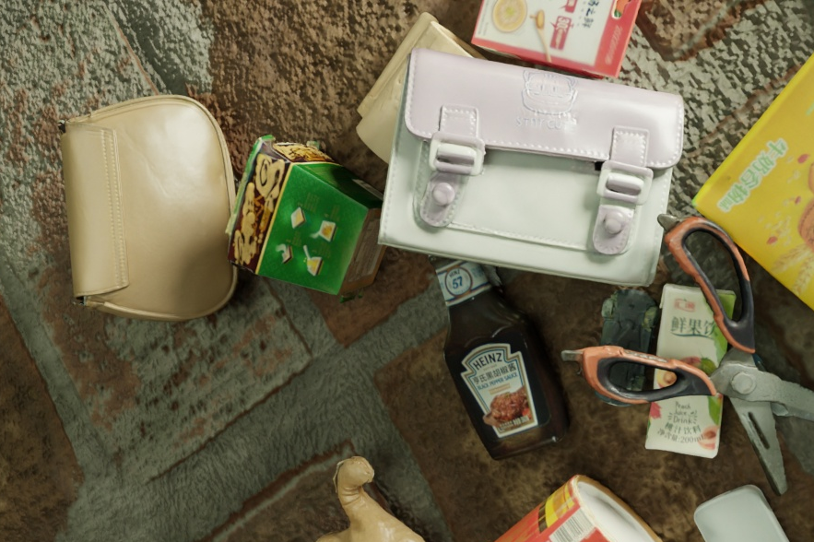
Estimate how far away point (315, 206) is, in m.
0.673
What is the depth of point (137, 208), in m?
0.732
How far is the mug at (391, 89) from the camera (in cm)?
69.1
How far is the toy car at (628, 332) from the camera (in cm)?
65.4
